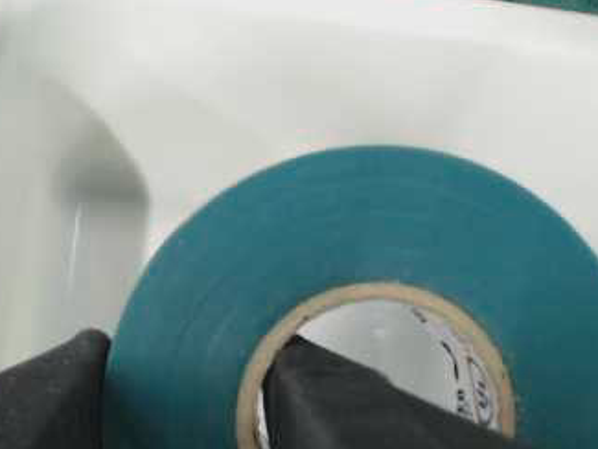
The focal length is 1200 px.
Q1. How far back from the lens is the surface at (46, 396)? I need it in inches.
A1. 4.7 inches.

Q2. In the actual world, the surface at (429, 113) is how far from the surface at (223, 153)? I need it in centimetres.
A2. 3.9 centimetres.

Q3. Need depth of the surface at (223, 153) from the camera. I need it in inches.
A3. 9.0 inches.

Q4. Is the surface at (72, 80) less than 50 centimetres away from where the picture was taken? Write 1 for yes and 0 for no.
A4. 1

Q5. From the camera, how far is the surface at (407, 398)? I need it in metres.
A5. 0.121 metres.

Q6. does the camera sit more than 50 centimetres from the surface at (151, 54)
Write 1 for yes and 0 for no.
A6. 0

